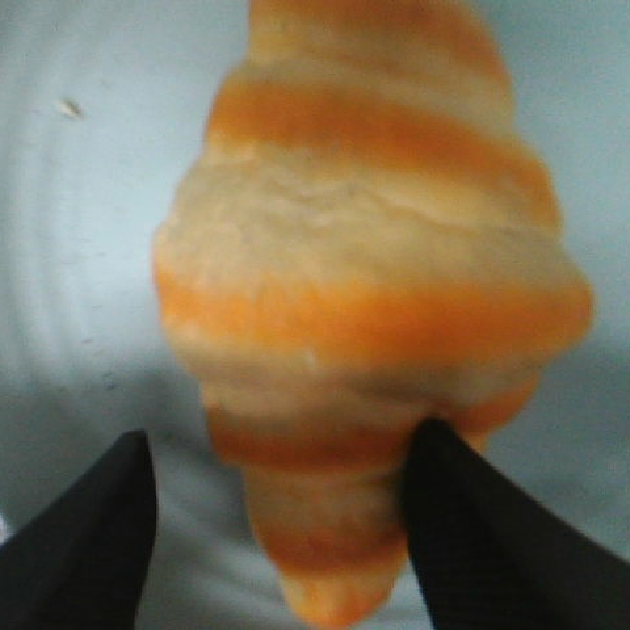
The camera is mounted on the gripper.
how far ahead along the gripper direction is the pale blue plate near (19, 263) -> 1.5 inches
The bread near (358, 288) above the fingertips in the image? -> yes
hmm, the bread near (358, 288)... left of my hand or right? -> right
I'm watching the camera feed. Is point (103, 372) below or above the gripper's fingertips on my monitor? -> above
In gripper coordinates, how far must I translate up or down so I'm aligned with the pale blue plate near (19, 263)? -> 1.1 inches up
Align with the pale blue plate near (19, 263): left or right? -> left
